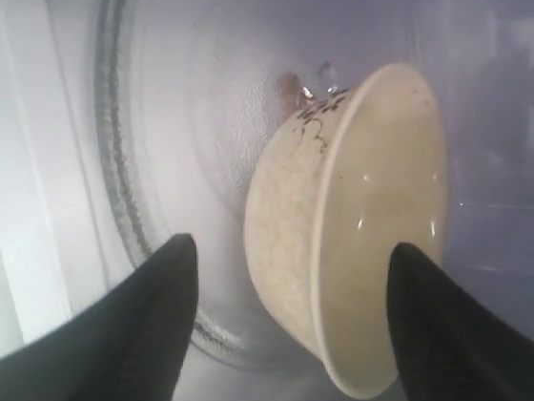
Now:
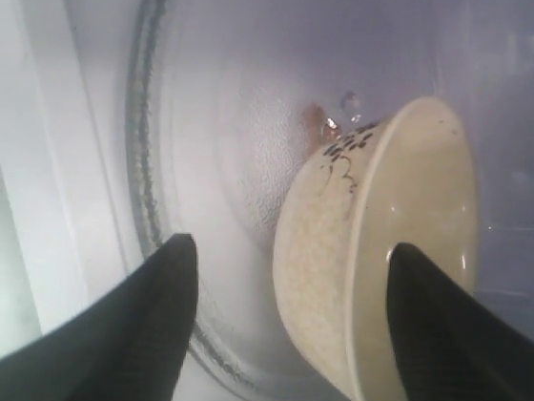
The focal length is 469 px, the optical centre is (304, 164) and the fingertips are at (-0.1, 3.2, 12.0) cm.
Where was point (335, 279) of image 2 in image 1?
[303, 236]
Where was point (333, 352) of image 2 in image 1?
[300, 308]
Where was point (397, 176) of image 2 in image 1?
[371, 144]
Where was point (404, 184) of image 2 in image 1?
[379, 152]
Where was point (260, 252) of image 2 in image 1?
[233, 216]
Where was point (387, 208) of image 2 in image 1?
[360, 177]
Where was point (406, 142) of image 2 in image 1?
[379, 109]
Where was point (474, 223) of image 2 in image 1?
[445, 192]
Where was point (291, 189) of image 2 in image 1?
[264, 152]
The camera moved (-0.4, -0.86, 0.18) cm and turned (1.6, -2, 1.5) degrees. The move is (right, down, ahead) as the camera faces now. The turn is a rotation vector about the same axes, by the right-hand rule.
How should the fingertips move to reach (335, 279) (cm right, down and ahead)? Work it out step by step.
In image 1: (303, 236)
Lens distortion: small
Corrected for the turn = (303, 236) rotated by (-1.6, 2, -1.5) degrees = (321, 249)
Shift in y = 249 − 279 = -30 px
Pixels from centre = 249 − 164 = 85 px
Depth = (focal length × move down − pixels from centre × move ahead) / shift = (469 × (-0.86) − 85 × 0.18) / (-30) = (-403.34 − 15.3) / (-30) = -418.64 / (-30) = 14.0 cm
Right of the camera = (x − centre x) × depth / focal length = (335 − 304) × 14.0 / 469 = 0.9 cm
Down from the camera = (y − centre y) × depth / focal length = (279 − 164) × 14.0 / 469 = 3.4 cm
Offset = (right, down, depth) − fingertips = (0.9, 3.4, 14.0) − (-0.1, 3.2, 12.0) = (1.0, 0.2, 2.0) cm
Between the fingers? no
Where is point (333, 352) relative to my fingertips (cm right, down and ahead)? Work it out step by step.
In image 1: (300, 308)
Lens distortion: small
Corrected for the turn = (300, 308) rotated by (-1.6, 2, -1.5) degrees = (320, 322)
Shift in y = 322 − 352 = -30 px
Pixels from centre = 322 − 164 = 158 px
Depth = (focal length × move down − pixels from centre × move ahead) / shift = (469 × (-0.86) − 158 × 0.18) / (-30) = (-403.34 − 28.44) / (-30) = -431.78 / (-30) = 14.4 cm
Right of the camera = (x − centre x) × depth / focal length = (333 − 304) × 14.4 / 469 = 0.9 cm
Down from the camera = (y − centre y) × depth / focal length = (352 − 164) × 14.4 / 469 = 5.8 cm
Offset = (right, down, depth) − fingertips = (0.9, 5.8, 14.4) − (-0.1, 3.2, 12.0) = (1.0, 2.6, 2.4) cm
Between the fingers? no
